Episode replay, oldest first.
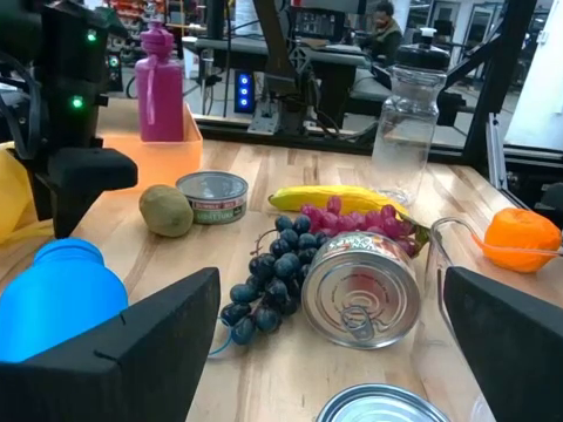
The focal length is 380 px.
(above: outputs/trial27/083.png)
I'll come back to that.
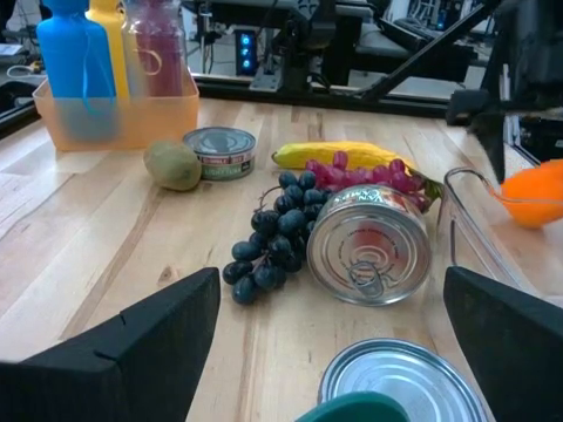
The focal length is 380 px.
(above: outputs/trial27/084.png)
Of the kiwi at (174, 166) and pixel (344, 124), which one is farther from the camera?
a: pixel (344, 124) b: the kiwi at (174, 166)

a

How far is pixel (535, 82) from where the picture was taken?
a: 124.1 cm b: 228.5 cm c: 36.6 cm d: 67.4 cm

c

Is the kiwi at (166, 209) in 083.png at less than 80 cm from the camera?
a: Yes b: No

a

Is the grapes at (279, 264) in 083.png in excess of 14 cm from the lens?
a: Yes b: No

a

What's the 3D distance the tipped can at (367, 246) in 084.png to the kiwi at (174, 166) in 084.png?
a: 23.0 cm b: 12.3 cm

a

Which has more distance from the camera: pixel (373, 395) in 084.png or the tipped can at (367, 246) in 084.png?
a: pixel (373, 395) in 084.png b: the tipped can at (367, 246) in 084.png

b

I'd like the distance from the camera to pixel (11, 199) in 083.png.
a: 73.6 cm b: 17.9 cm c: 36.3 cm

c

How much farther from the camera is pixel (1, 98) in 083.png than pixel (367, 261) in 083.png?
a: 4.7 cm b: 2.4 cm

a

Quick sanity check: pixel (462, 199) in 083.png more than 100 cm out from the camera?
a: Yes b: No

b

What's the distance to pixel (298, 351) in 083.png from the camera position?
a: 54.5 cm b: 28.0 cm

b

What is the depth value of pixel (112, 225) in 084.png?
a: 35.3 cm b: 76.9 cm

a

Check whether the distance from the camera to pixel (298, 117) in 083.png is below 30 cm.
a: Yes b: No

b

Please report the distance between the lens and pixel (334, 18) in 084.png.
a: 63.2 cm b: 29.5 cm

a

